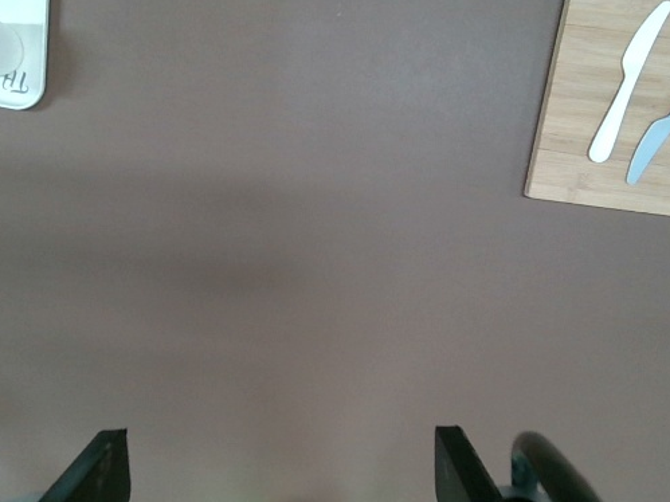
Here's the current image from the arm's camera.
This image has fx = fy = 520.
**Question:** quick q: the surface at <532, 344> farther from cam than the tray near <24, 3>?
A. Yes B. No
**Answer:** A. Yes

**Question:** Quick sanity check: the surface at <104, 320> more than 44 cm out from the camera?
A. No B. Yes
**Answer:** B. Yes

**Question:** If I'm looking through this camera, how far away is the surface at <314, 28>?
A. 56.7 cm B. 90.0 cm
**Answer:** A. 56.7 cm

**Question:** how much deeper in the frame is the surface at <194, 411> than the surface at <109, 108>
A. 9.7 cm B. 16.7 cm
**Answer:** A. 9.7 cm

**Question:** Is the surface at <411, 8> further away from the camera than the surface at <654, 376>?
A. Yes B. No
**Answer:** B. No

